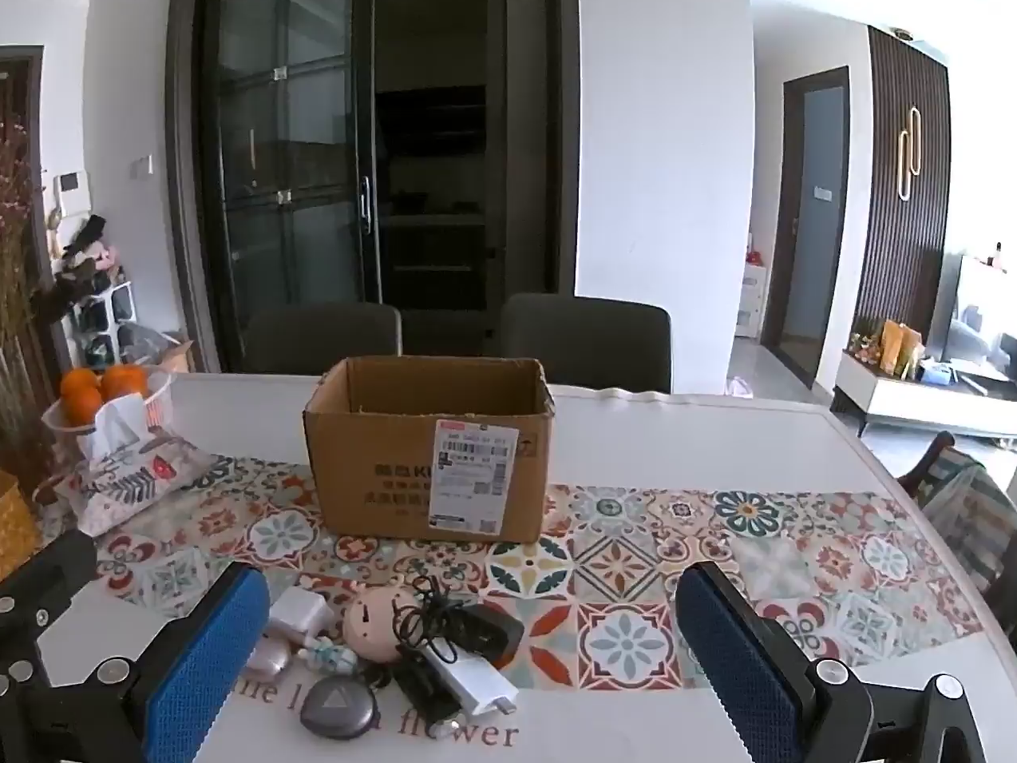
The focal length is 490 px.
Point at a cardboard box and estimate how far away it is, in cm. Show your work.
Position in the image: (405, 439)
Opposite edges: (307, 444), (548, 451)
Size in the image = sqrt((548 - 307)^2 + (451 - 444)^2) = 241 px
Real size ≈ 23.2 cm
Distance from the camera = focal length * real size / size in the image = 490 * 23.2 / 241 = 47.2 cm
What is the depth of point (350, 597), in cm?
44.4
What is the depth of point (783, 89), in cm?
249.4
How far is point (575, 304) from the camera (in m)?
1.00
